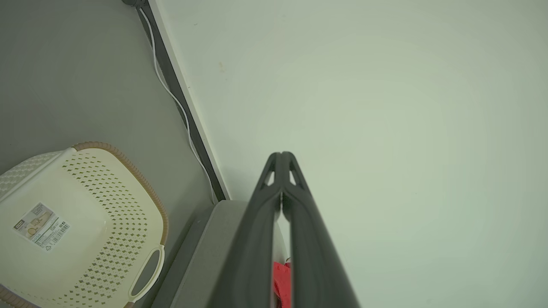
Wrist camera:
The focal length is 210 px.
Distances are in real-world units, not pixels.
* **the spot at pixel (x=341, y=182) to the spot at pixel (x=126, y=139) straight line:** 0.664 meters
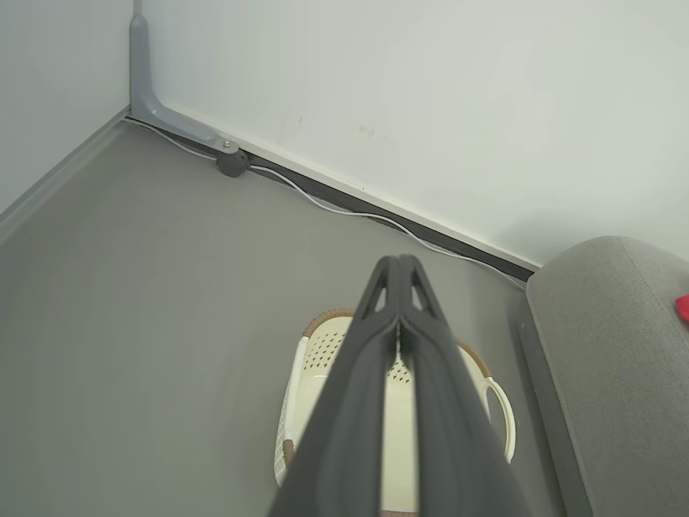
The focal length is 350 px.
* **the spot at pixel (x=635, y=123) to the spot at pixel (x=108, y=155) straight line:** 0.894 meters
